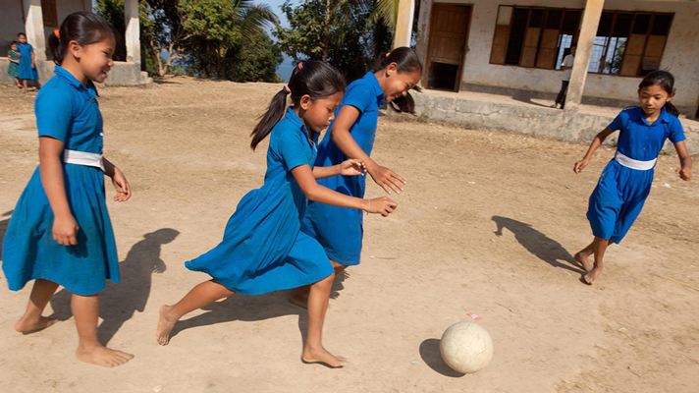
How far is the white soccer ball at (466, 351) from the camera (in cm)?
248.6
